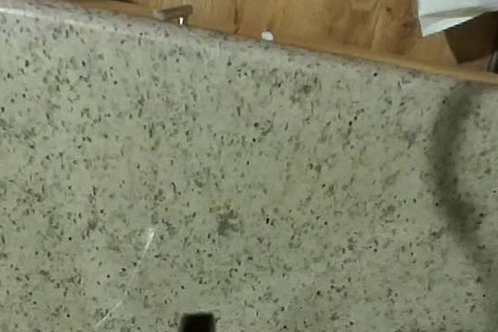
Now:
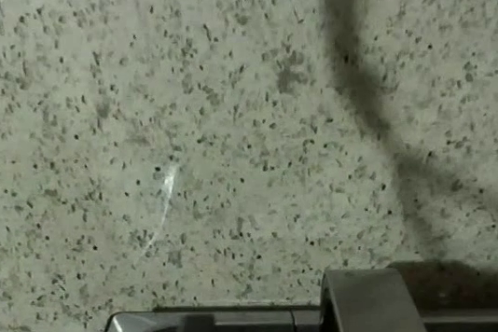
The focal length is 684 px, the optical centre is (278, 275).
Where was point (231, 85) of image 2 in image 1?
[185, 224]
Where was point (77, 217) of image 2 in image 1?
[60, 292]
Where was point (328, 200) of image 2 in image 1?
[242, 311]
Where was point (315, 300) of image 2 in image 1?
out of view
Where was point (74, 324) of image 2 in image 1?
out of view
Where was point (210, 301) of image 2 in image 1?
out of view
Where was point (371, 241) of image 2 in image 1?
out of view
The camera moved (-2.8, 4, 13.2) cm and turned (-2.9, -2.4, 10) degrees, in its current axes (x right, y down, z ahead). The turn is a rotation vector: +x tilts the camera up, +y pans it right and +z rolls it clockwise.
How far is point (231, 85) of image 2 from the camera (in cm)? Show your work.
Same point in image 1: (185, 224)
Lens distortion: small
Corrected for the turn = (185, 224) rotated by (2.9, 2.4, -10) degrees = (203, 204)
Parallax in y = 204 - 85 = 119 px
Pixels from centre = 204 - 275 = -71 px
Depth = (focal length * move down - pixels from centre * move ahead) / parallax = (684 * 4 - (-71) * 13.2) / 119 = (2736 - (-937.2)) / 119 = 3673.2 / 119 = 30.9 cm
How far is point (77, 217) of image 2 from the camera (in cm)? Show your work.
Same point in image 1: (60, 292)
Lens distortion: small
Corrected for the turn = (60, 292) rotated by (2.9, 2.4, -10) degrees = (94, 292)
Parallax in y = 292 - 217 = 75 px
Pixels from centre = 292 - 275 = 17 px
Depth = (focal length * move down - pixels from centre * move ahead) / parallax = (684 * 4 - 17 * 13.2) / 75 = (2736 - 224.4) / 75 = 2511.6 / 75 = 33.5 cm
